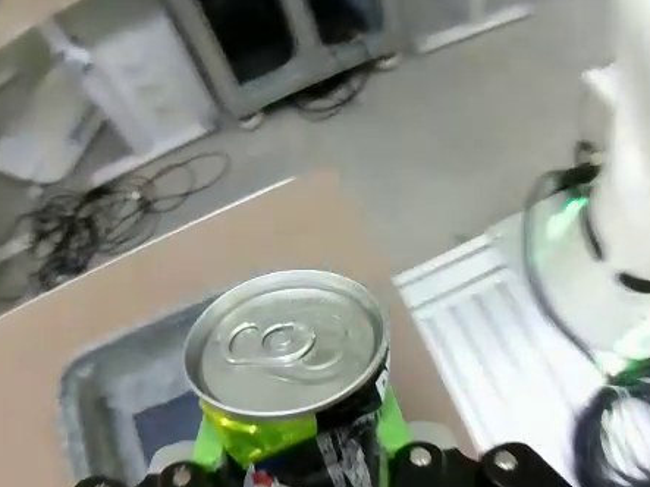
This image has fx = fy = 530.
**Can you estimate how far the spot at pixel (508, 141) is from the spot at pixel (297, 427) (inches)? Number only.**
59.4

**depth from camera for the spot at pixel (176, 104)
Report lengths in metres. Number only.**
1.614

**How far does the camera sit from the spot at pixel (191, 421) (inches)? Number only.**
16.4

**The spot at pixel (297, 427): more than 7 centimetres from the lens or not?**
yes

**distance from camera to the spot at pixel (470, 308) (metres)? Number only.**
0.569

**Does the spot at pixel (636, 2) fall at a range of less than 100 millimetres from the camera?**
no

